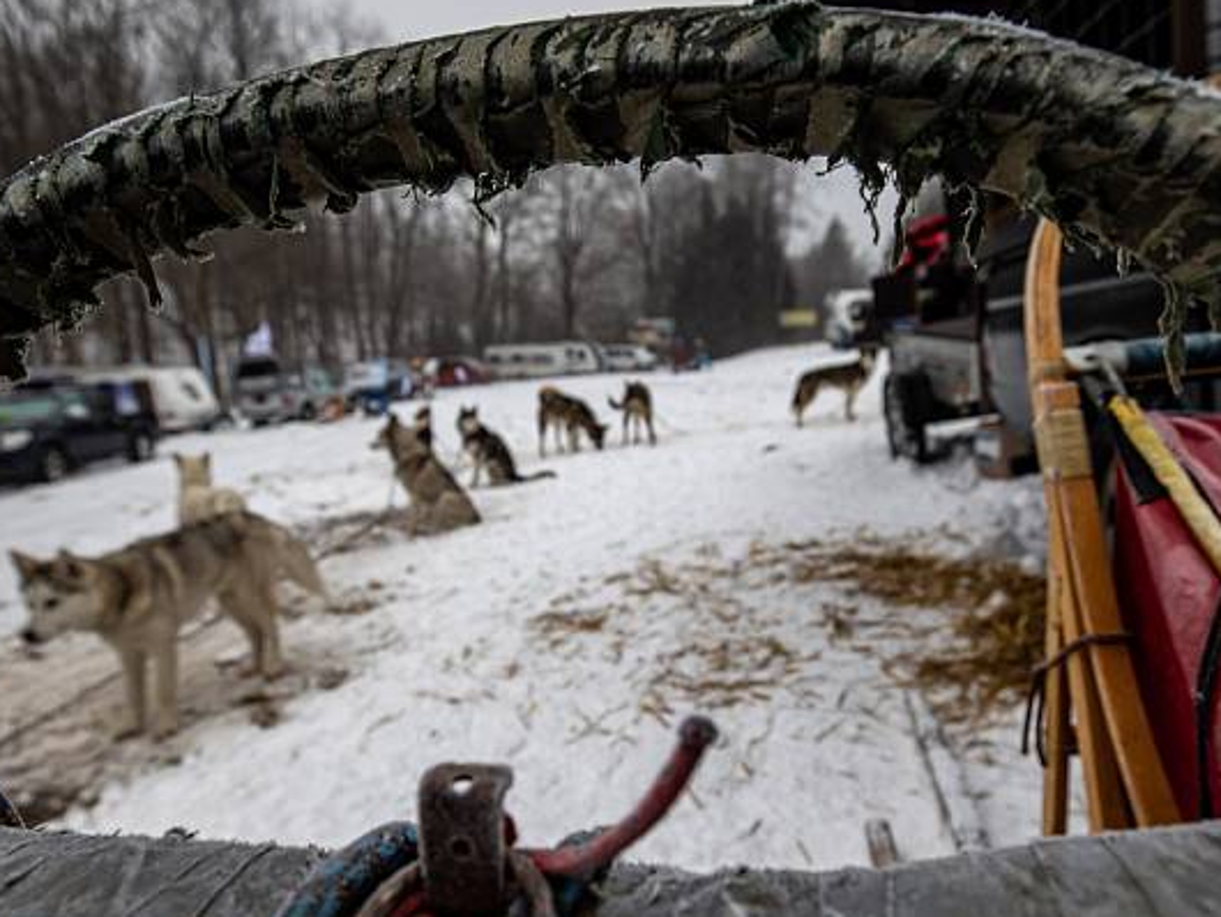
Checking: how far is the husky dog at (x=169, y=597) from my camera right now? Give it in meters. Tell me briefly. About 2.32 metres from the camera.
